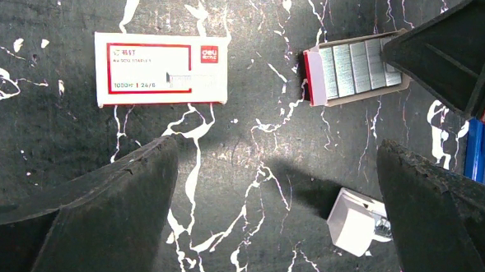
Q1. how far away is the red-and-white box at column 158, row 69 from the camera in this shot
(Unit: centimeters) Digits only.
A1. 19.1

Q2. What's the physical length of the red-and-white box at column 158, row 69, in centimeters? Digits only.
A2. 6.8

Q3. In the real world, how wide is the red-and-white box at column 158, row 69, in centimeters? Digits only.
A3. 3.6

